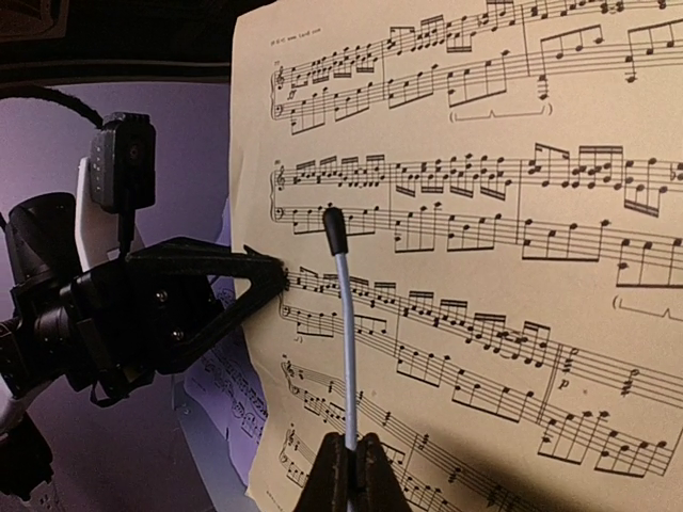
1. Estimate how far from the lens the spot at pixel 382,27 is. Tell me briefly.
Roughly 12.1 cm from the viewpoint.
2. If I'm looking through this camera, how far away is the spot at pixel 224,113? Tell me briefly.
70.9 cm or so.
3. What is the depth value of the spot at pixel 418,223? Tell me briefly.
Depth: 12.5 cm.
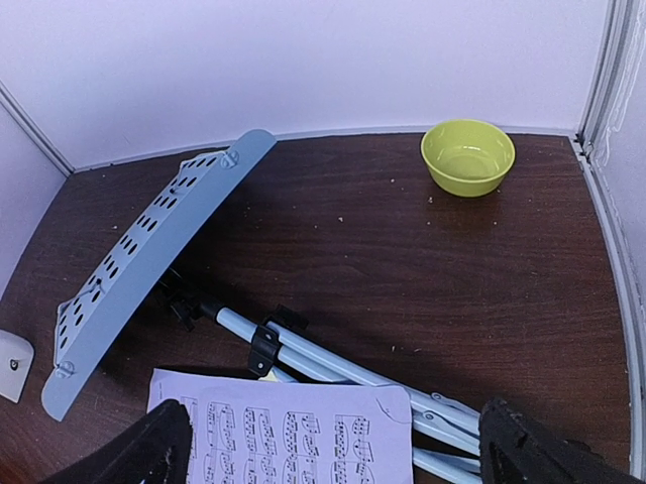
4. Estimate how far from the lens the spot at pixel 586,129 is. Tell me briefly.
Roughly 40.4 cm from the viewpoint.
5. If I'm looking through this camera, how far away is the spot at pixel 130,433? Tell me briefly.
6.8 cm or so.
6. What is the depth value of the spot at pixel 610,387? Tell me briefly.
Depth: 22.9 cm.
